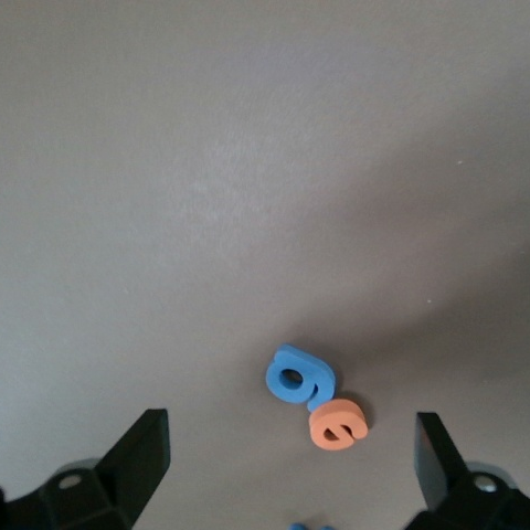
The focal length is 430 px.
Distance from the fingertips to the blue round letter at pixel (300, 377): four centimetres.
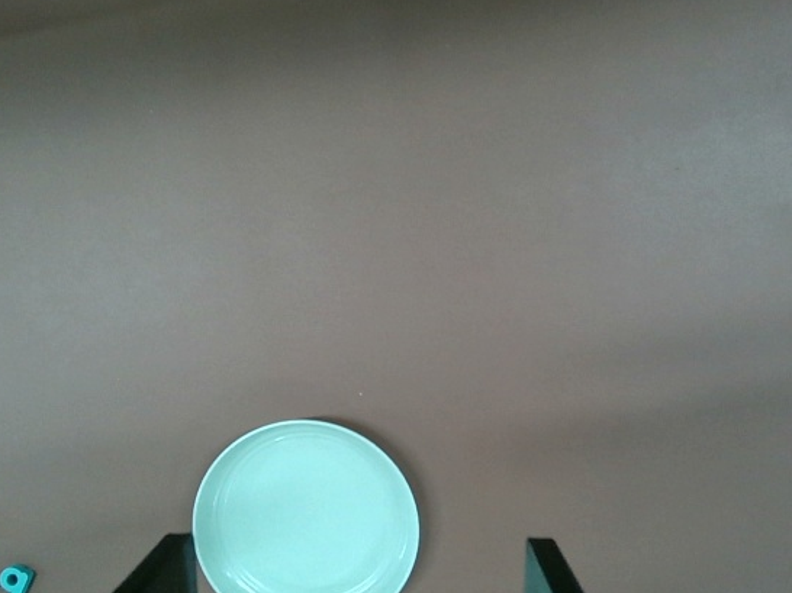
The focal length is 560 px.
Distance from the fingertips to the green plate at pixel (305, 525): thirty-seven centimetres.
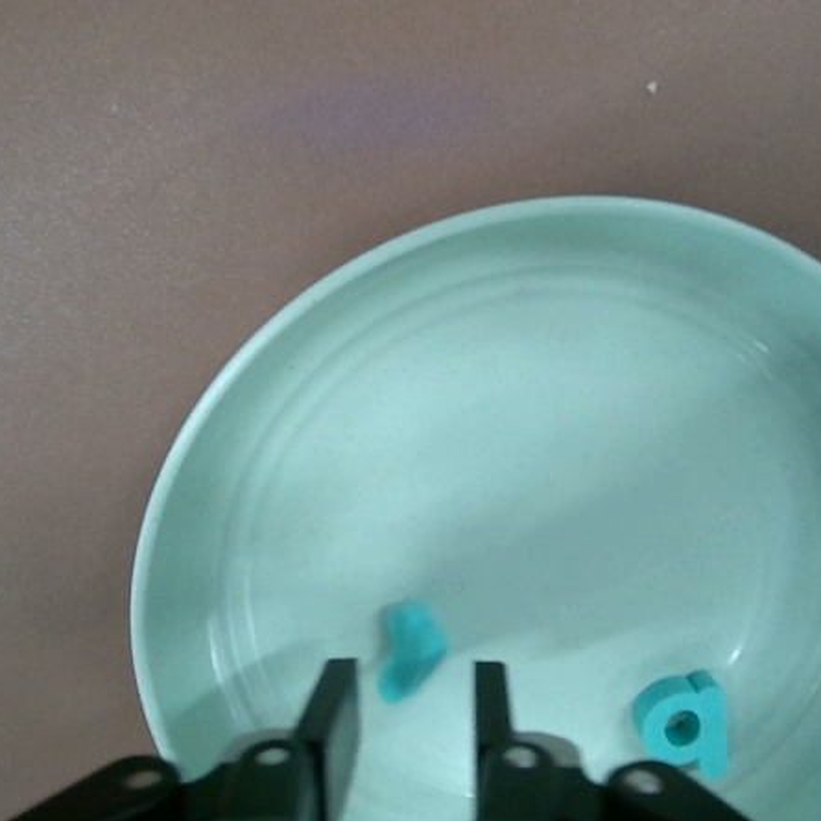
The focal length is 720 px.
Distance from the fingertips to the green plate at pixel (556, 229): eleven centimetres.
